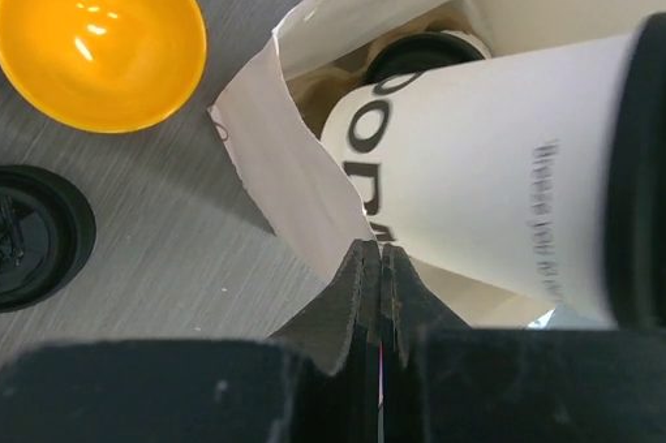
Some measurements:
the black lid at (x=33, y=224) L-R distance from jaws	Left: 20.7 centimeters
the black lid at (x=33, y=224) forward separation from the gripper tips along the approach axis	9.6 centimeters
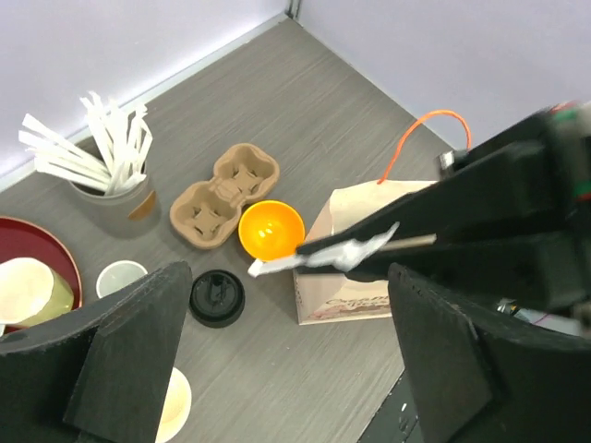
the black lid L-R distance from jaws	Left: 11.8 centimeters
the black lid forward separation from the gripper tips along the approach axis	18.2 centimeters
